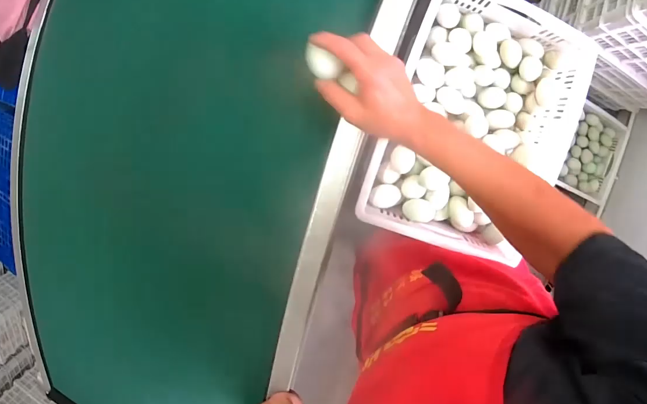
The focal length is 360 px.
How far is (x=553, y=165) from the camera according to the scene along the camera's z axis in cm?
53.3

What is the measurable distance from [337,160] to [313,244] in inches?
4.99

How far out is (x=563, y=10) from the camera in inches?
30.81

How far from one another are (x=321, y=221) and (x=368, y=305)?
208mm

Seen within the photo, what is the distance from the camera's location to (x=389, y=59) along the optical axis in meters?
0.383

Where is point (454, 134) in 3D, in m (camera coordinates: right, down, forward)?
(0.137, -0.074, 0.357)

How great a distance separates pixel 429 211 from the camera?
24.52 inches

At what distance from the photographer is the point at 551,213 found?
0.315 m

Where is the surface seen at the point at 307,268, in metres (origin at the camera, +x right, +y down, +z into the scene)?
(-0.025, 0.099, 0.530)

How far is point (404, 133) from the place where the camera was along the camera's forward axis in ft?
1.239

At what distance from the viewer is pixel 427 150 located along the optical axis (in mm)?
374

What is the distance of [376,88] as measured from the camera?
36.7cm

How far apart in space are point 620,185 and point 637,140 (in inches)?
7.51

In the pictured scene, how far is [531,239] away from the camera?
1.097ft

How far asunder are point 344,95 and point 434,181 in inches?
11.51

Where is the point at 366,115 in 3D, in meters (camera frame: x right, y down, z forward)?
(0.045, -0.095, 0.384)
